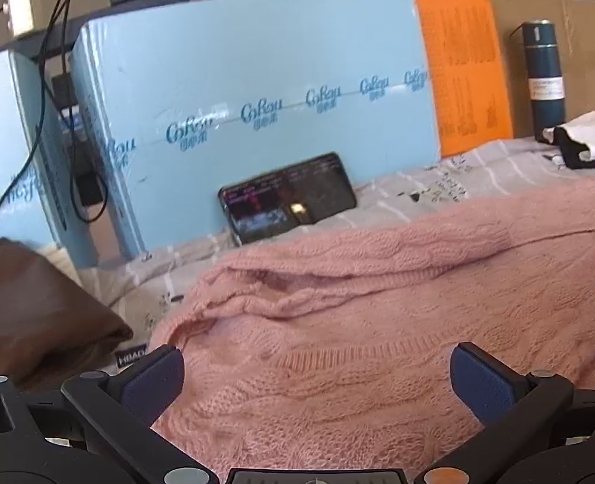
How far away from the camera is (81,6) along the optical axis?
3.271 m

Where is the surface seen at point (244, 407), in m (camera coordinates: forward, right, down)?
(0.210, -0.027, 0.082)

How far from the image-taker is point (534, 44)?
63.5cm

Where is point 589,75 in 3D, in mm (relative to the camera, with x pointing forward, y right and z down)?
(738, 610, -353)

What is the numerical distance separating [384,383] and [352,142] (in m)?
0.393

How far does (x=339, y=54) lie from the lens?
52.0 cm

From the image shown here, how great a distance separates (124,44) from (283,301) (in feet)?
0.978

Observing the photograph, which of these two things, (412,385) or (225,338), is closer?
(412,385)

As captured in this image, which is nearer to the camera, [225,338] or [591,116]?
[225,338]

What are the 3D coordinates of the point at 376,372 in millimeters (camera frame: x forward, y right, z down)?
(221, 41, 68)

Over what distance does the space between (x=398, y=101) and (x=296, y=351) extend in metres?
0.445

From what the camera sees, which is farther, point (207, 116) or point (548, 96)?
point (548, 96)

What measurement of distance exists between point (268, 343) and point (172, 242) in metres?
0.225

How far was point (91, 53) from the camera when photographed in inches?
14.48

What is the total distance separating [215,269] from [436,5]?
1.969ft

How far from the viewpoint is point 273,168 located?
0.496 meters

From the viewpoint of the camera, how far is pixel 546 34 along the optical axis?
618 mm

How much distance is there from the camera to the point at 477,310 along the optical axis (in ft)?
0.821

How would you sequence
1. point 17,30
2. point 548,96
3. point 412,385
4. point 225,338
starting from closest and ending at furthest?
point 412,385 → point 225,338 → point 17,30 → point 548,96

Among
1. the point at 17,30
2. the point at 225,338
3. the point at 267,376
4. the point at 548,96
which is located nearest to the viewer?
the point at 267,376

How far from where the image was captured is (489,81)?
696 mm

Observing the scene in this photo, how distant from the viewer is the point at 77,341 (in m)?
0.255

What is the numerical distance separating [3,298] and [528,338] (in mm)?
359
